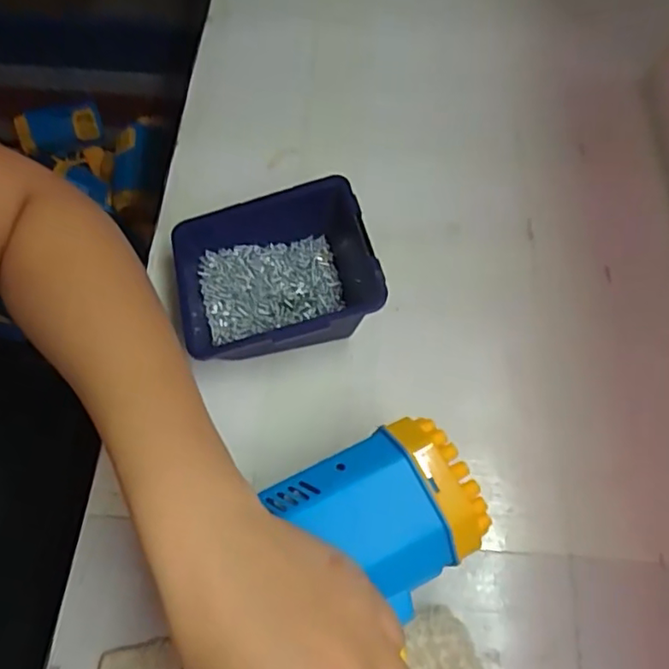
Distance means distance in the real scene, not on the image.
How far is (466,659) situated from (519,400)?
0.165m

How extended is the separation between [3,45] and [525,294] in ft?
3.835

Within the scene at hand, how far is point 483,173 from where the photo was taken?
0.487 metres

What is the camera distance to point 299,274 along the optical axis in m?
0.419

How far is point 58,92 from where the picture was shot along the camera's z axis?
3.663ft

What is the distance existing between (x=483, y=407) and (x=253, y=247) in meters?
0.191

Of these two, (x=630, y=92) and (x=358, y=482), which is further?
(x=630, y=92)

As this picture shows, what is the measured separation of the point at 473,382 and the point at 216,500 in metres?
0.219

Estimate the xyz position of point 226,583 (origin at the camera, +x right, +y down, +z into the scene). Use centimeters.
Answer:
(-4.1, 9.5, 22.8)

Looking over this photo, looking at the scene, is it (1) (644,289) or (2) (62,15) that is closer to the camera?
(1) (644,289)

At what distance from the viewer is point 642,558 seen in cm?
35.2

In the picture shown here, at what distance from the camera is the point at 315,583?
242 millimetres

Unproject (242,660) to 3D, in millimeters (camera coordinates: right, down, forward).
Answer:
(-34, 118, 218)

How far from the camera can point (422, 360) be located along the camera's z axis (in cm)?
41.7

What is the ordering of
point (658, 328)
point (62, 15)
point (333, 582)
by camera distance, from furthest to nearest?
point (62, 15) > point (658, 328) > point (333, 582)

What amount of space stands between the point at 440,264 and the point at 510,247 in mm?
54

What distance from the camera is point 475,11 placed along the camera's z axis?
611 mm

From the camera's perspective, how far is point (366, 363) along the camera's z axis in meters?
0.408

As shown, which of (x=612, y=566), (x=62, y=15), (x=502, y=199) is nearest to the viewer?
(x=612, y=566)

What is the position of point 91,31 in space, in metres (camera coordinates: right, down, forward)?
(-0.456, -0.568, 1.095)

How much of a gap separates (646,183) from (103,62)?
965mm

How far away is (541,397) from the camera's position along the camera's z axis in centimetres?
40.7

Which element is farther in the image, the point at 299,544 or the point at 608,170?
the point at 608,170
